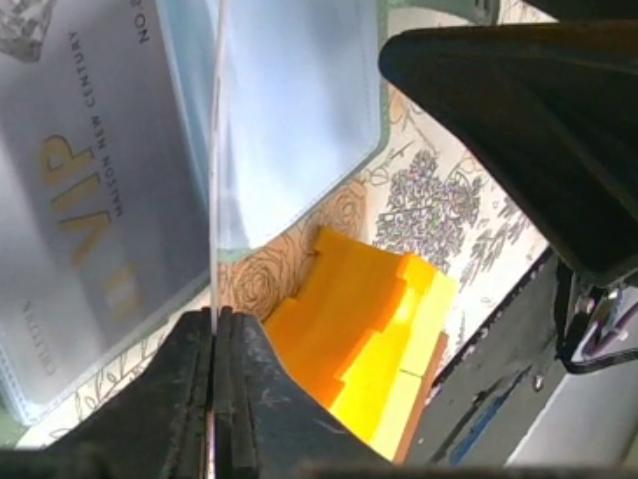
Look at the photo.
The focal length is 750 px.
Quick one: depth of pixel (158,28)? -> 14.6 cm.
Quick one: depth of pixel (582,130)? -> 17.7 cm.
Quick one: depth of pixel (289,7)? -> 18.1 cm.
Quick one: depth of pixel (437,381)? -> 34.3 cm.
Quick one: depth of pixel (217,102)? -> 15.3 cm.
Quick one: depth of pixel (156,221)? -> 15.8 cm.
